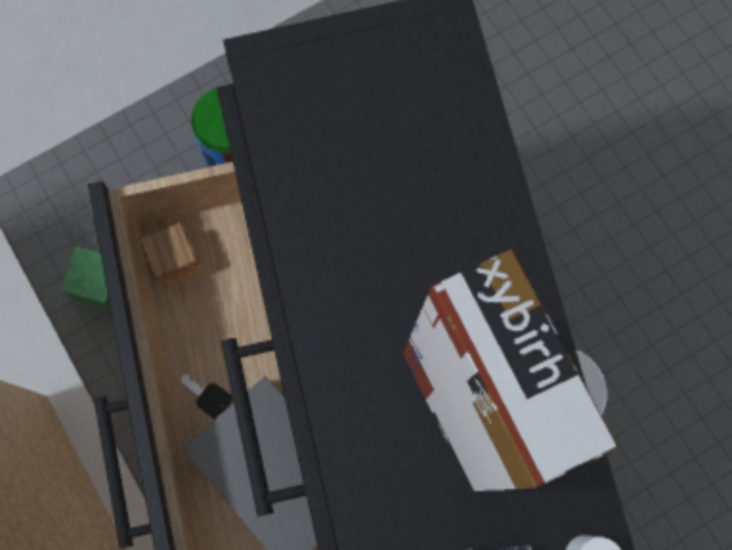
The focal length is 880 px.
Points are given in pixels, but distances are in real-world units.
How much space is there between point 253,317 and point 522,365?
0.429 meters

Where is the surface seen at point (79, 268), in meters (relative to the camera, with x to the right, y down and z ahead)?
(-0.277, -0.007, 0.839)

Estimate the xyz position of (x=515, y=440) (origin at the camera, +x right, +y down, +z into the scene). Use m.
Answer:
(0.058, 0.064, 0.342)

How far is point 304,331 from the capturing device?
527 millimetres

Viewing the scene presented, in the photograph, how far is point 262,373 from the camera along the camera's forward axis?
0.737 meters

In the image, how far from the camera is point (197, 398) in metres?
0.727

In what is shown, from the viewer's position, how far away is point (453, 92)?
0.568 meters

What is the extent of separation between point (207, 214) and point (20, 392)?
0.979 meters

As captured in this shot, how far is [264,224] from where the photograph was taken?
1.842 feet

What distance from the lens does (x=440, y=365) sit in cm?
42.0

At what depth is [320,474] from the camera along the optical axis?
52.3 cm

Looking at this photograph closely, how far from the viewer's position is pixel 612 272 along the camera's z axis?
0.899 meters

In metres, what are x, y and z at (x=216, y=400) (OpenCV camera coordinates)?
(-0.125, 0.105, 0.727)

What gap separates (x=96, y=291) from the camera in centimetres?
83.4

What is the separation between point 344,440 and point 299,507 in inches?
7.62
